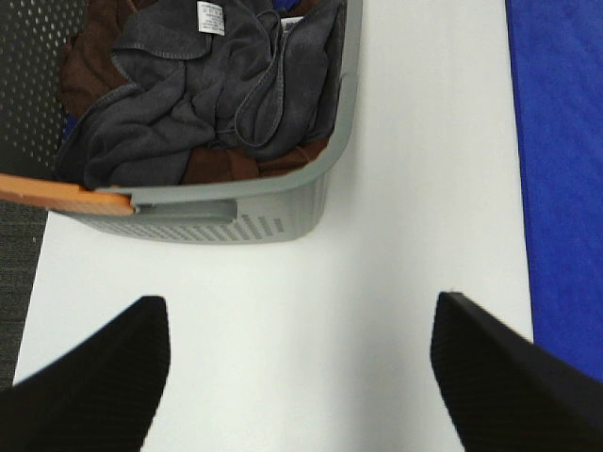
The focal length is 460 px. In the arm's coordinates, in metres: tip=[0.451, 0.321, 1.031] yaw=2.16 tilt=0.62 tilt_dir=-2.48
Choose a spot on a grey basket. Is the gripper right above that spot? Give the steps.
Grey basket: at (273, 209)
Where the gripper would land: (309, 327)
Offset right in the image: about -0.022 m
Offset up in the image: about 0.073 m
Image right, in the arm's axes = (cos(yaw), sin(yaw)) = (cos(2.16), sin(2.16)) = (-0.556, 0.831)
Image up, in the arm's axes = (-sin(yaw), cos(yaw)) = (-0.831, -0.556)
Move = offset right * image right + offset up * image up = -0.022 * (-0.556, 0.831) + 0.073 * (-0.831, -0.556) = (-0.048, -0.059) m
Goal = tip + move = (0.451, 0.321) + (-0.048, -0.059) = (0.403, 0.262) m
Length of the move = sqrt((-0.048)^2 + (-0.059)^2) = 0.076 m
Lined up (within 0.02 m)? 0.076 >= 0.02, so no
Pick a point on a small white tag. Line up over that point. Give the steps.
Small white tag: at (287, 23)
Where the gripper would land: (309, 327)
Offset right in the image: about -0.022 m
Offset up in the image: about 0.273 m
Image right, in the arm's axes = (cos(yaw), sin(yaw)) = (cos(2.16), sin(2.16)) = (-0.556, 0.831)
Image up, in the arm's axes = (-sin(yaw), cos(yaw)) = (-0.831, -0.556)
Move = offset right * image right + offset up * image up = -0.022 * (-0.556, 0.831) + 0.273 * (-0.831, -0.556) = (-0.215, -0.170) m
Goal = tip + move = (0.451, 0.321) + (-0.215, -0.170) = (0.236, 0.151) m
Length of the move = sqrt((-0.215)^2 + (-0.170)^2) = 0.274 m
Lined up before moving (within 0.02 m)? 0.274 >= 0.02, so no
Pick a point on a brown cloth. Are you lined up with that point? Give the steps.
Brown cloth: at (89, 72)
Where the gripper would land: (309, 327)
Offset right in the image: about -0.199 m
Offset up in the image: about 0.220 m
Image right, in the arm's axes = (cos(yaw), sin(yaw)) = (cos(2.16), sin(2.16)) = (-0.556, 0.831)
Image up, in the arm's axes = (-sin(yaw), cos(yaw)) = (-0.831, -0.556)
Move = offset right * image right + offset up * image up = -0.199 * (-0.556, 0.831) + 0.220 * (-0.831, -0.556) = (-0.072, -0.288) m
Goal = tip + move = (0.451, 0.321) + (-0.072, -0.288) = (0.379, 0.033) m
Length of the move = sqrt((-0.072)^2 + (-0.288)^2) = 0.297 m
Lined up (within 0.02 m)? 0.297 >= 0.02, so no
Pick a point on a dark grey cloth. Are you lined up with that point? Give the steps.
Dark grey cloth: at (243, 87)
Where the gripper would land: (309, 327)
Offset right in the image: about -0.063 m
Offset up in the image: about 0.215 m
Image right, in the arm's axes = (cos(yaw), sin(yaw)) = (cos(2.16), sin(2.16)) = (-0.556, 0.831)
Image up, in the arm's axes = (-sin(yaw), cos(yaw)) = (-0.831, -0.556)
Move = offset right * image right + offset up * image up = -0.063 * (-0.556, 0.831) + 0.215 * (-0.831, -0.556) = (-0.144, -0.172) m
Goal = tip + move = (0.451, 0.321) + (-0.144, -0.172) = (0.307, 0.149) m
Length of the move = sqrt((-0.144)^2 + (-0.172)^2) = 0.224 m
Lined up (within 0.02 m)? 0.224 >= 0.02, so no
